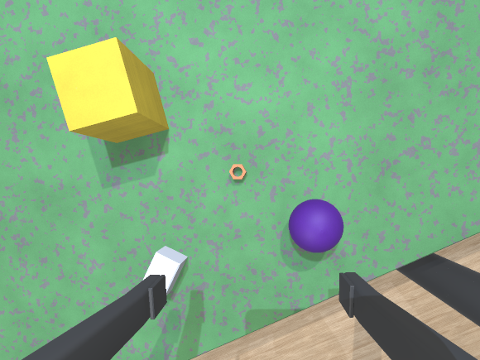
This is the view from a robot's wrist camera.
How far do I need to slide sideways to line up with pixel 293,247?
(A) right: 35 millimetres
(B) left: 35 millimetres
A
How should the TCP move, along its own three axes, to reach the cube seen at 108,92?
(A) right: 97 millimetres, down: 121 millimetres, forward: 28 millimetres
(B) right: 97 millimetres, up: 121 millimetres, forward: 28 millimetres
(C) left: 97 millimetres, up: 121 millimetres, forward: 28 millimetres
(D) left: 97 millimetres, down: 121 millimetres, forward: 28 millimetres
C
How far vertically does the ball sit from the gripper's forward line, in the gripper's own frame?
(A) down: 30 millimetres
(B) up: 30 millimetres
B
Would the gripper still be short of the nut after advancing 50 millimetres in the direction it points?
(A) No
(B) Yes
B
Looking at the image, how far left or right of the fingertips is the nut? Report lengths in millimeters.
Left: 19 millimetres
